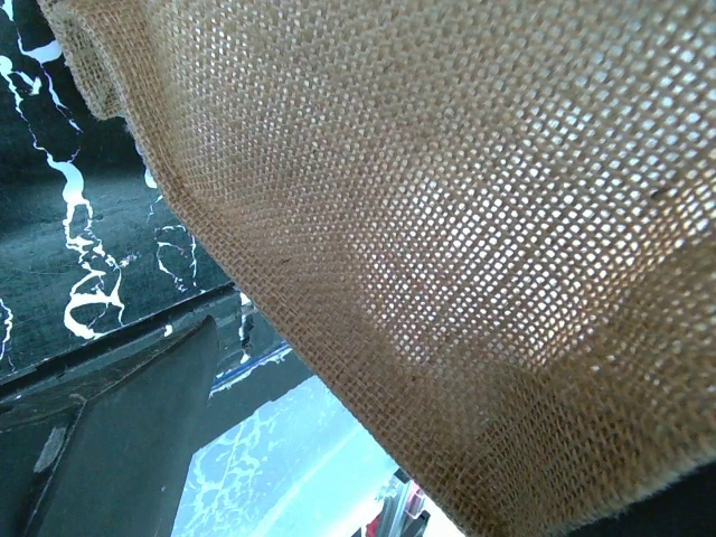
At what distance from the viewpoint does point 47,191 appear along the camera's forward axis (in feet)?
0.556

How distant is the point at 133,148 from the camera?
0.187 metres

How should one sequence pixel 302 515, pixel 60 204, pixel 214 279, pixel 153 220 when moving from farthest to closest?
pixel 302 515
pixel 214 279
pixel 153 220
pixel 60 204

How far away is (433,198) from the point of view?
8.5 centimetres

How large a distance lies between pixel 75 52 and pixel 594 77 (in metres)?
0.163

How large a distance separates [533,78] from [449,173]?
0.021 metres

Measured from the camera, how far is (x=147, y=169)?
19.5cm

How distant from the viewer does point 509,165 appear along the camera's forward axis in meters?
0.073

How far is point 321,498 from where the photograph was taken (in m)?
0.546

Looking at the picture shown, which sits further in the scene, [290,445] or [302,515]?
[302,515]

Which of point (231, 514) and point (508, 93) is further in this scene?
point (231, 514)

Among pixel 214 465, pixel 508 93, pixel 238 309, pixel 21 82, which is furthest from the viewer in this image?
pixel 214 465

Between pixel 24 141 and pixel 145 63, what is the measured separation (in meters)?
0.070

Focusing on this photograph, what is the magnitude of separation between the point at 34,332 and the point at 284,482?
32.9 centimetres

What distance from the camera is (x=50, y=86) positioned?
155 millimetres

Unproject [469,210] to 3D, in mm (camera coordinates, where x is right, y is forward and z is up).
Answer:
(22, 81, 11)

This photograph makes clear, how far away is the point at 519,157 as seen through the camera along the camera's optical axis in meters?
0.072

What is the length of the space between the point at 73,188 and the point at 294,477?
1.261 feet

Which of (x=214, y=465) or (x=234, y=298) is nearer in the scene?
(x=234, y=298)

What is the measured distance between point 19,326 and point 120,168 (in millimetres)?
79

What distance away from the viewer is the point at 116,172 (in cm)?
18.6

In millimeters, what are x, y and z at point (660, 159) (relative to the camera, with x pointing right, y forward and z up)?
(43, 60, 16)

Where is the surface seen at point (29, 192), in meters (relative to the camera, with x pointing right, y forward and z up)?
(-0.122, 0.165, 0.030)
